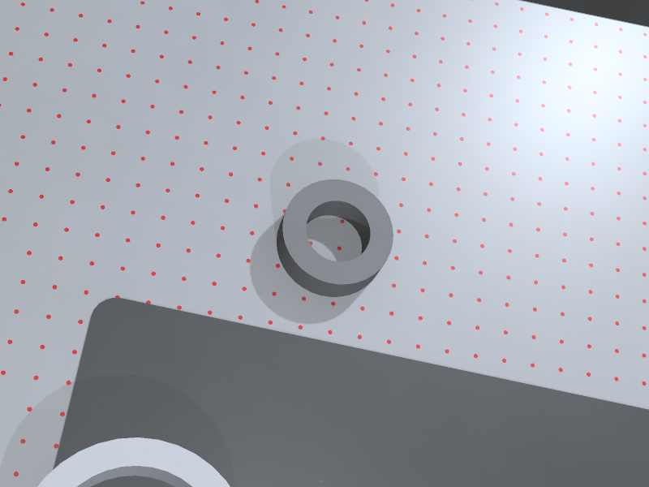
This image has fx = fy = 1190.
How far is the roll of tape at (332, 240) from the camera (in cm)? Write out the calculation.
Actual size ≈ 5.8 cm
Endpoints: (308, 290), (360, 185)
Apparent size = √((360 - 308)² + (290 - 185)²) = 117 px
Depth = focal length · actual size / apparent size = 1190 · 5.8 / 117 = 59.0 cm
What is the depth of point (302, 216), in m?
0.58
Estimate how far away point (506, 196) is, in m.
0.63
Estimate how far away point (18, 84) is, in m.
0.59
